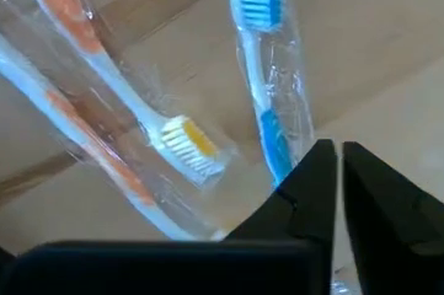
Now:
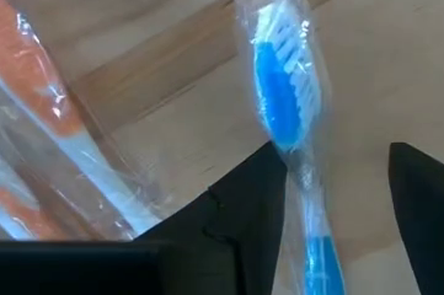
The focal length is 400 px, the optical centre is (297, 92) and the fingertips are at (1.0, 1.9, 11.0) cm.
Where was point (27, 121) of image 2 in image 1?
[65, 42]
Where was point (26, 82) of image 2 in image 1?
[66, 13]
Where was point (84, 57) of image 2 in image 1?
out of view
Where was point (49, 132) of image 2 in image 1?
[80, 50]
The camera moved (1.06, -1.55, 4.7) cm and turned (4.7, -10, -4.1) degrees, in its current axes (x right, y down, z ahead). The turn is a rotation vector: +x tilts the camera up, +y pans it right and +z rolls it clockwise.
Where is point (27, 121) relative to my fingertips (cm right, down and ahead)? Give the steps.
In image 1: (65, 42)
Lens distortion: small
With the camera's turn undone = (65, 42) rotated by (-4.7, 10, 4.1) degrees = (154, 65)
Disparity in x = 154 - 27 = 127 px
Pixels from centre = 154 - 297 = -143 px
Depth = (focal length · move right - pixels from centre · move ahead) / disparity = (400 · 1.06 - (-143) · 4.7) / 127 = (424 - (-672.1)) / 127 = 1096.1 / 127 = 8.6 cm
Right of the camera = (x - centre x) · depth / focal length = (27 - 297) · 8.6 / 400 = -5.8 cm
Down from the camera = (y - centre y) · depth / focal length = (121 - 92) · 8.6 / 400 = 0.6 cm
From the fingertips = (right, down, depth) - fingertips = (-5.8, 0.6, 8.6) - (1.0, 1.9, 11.0) = (-6.8, -1.3, -2.4) cm
Between the fingers? no
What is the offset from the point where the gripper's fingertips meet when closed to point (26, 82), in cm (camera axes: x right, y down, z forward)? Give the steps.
In image 1: (66, 13)
Lens distortion: small
With the camera's turn undone = (66, 13) rotated by (-4.7, 10, 4.1) degrees = (158, 39)
Disparity in x = 158 - 26 = 132 px
Pixels from centre = 158 - 297 = -139 px
Depth = (focal length · move right - pixels from centre · move ahead) / disparity = (400 · 1.06 - (-139) · 4.7) / 132 = (424 - (-653.3)) / 132 = 1077.3 / 132 = 8.2 cm
Right of the camera = (x - centre x) · depth / focal length = (26 - 297) · 8.2 / 400 = -5.6 cm
Down from the camera = (y - centre y) · depth / focal length = (82 - 92) · 8.2 / 400 = -0.2 cm
From the fingertips = (right, down, depth) - fingertips = (-5.6, -0.2, 8.2) - (1.0, 1.9, 11.0) = (-6.6, -2.1, -2.8) cm
Between the fingers? no
